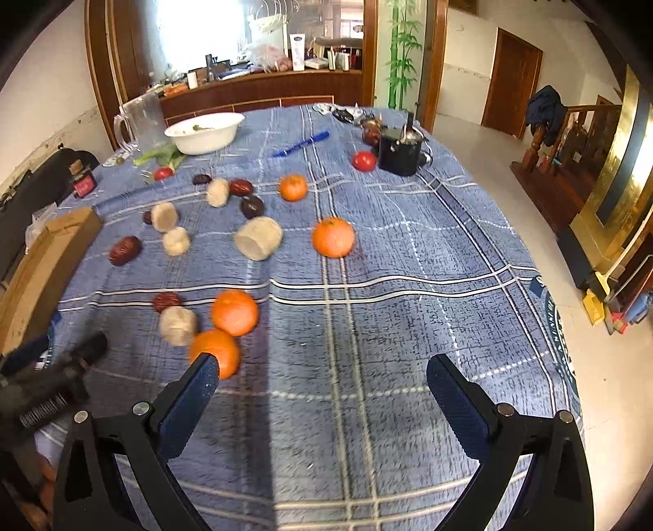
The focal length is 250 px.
Q1. The black pot seen at (399,151) farther than the larger orange seen at (333,237) by? Answer in a sentence.
A1. Compared with the larger orange seen at (333,237), the black pot seen at (399,151) is farther from the lens by 2.9 in.

Q2. Work out whether the blue plaid tablecloth seen at (408,327) or the blue pen seen at (302,143) is the more distant one. Answer in a sentence.
A2. Of the blue plaid tablecloth seen at (408,327) and the blue pen seen at (302,143), the one farther from the camera is the blue pen.

Q3. Which sits further from the lens, the white bowl seen at (204,131) or the pale fruit seen at (178,325)? Answer in a sentence.
A3. Comparing how far the pale fruit seen at (178,325) and the white bowl seen at (204,131) are from the camera, the farther is the white bowl.

Q4. So how far away from us is the point at (140,347) in this picture? Answer in a sentence.
A4. The z-distance from the camera to the point at (140,347) is 6.4 in.

Q5. In this picture, how far from the camera is the point at (395,238)? Answer in a sentence.
A5. Looking through the camera, the point at (395,238) is about 9.0 in away.

Q6. Distance from camera: which is greater, the point at (149,346) or the point at (169,110)? Answer in a sentence.
A6. Comparing the point at (169,110) and the point at (149,346), the more distant object is the point at (169,110).

Q7. What's the straight distance from the red date seen at (166,300) over to the larger orange seen at (333,237)? Answer in a sentence.
A7. Measured point to point, the red date seen at (166,300) and the larger orange seen at (333,237) are 5.9 in apart.

Q8. the depth at the red date seen at (166,300)? Answer in a sentence.
A8. Seen from the camera, the red date seen at (166,300) lies at a depth of 7.0 in.

